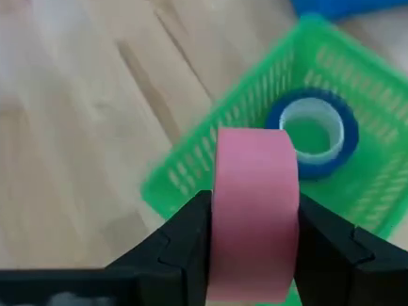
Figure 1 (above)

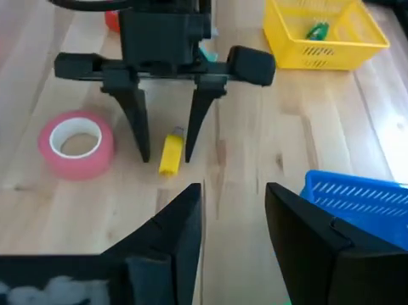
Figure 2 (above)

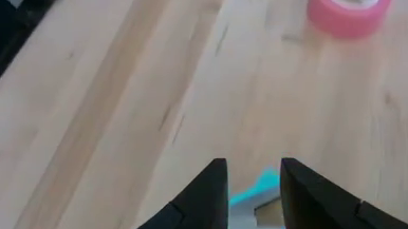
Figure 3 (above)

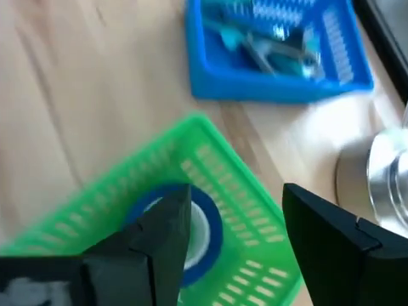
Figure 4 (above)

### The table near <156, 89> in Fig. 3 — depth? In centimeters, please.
25.6 cm

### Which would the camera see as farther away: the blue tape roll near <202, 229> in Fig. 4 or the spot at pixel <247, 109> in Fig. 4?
the spot at pixel <247, 109> in Fig. 4

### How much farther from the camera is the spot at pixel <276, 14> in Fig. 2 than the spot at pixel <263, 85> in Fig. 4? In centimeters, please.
16.4 cm

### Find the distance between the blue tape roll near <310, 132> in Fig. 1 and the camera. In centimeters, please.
21.1 cm

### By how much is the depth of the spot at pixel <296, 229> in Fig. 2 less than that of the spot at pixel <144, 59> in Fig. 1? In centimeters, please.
17.3 cm

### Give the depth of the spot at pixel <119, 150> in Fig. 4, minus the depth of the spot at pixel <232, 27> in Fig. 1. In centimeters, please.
-6.6 cm

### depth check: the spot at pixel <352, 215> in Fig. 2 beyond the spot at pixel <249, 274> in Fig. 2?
yes

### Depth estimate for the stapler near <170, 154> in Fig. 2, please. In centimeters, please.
26.2 cm

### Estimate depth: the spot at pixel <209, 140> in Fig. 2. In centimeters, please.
29.9 cm

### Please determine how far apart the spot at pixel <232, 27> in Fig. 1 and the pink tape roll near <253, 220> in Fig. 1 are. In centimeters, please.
21.4 cm

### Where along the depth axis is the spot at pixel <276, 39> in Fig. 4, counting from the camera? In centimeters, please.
23.3 cm

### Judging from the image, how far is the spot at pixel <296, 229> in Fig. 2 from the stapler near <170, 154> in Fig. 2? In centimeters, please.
18.9 cm

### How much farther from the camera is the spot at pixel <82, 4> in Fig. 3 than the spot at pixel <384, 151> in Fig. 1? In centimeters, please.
9.4 cm

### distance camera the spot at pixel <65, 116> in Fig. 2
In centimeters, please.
25.6 cm

